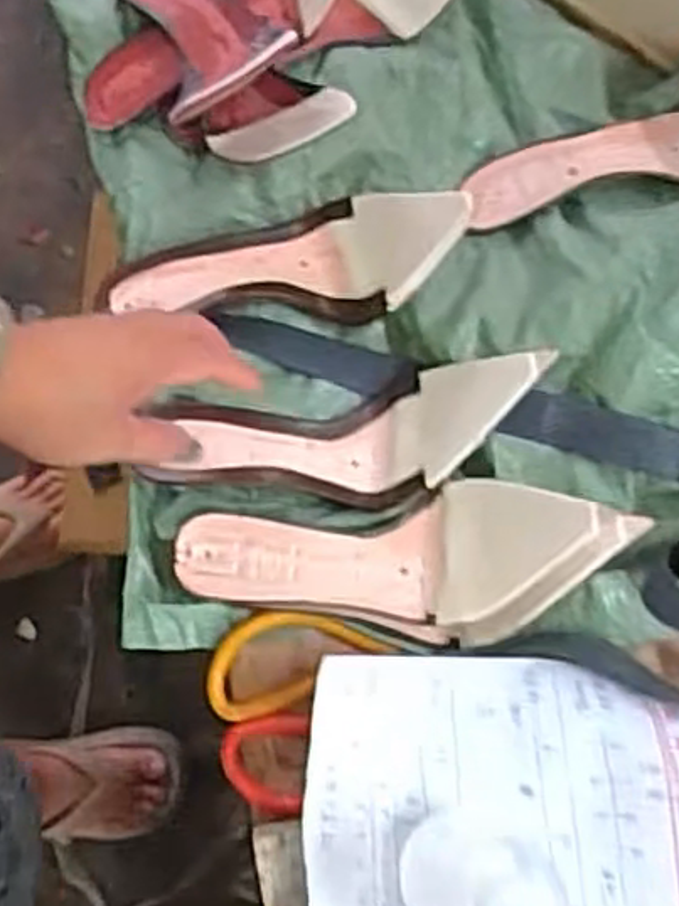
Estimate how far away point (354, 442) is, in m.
0.561
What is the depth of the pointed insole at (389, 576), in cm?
56.3
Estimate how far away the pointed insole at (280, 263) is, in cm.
61.8
